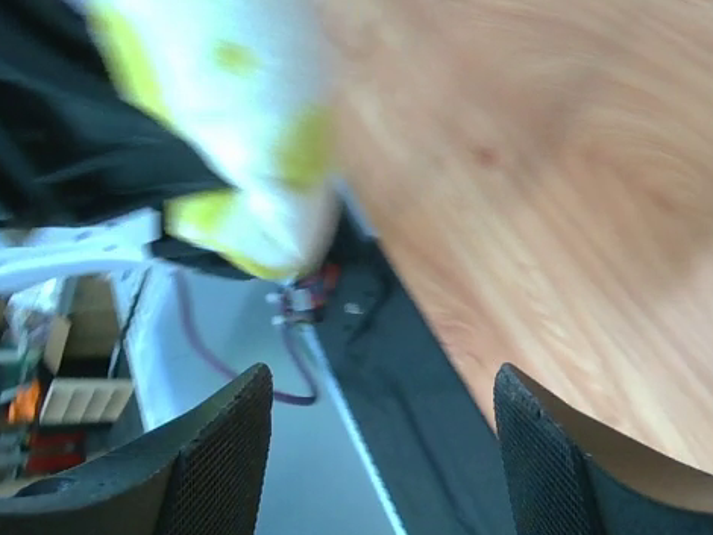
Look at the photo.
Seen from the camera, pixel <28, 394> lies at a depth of 427.2 centimeters.
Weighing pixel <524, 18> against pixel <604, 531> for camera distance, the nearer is pixel <604, 531>.
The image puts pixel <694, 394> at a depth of 27.0 centimeters.
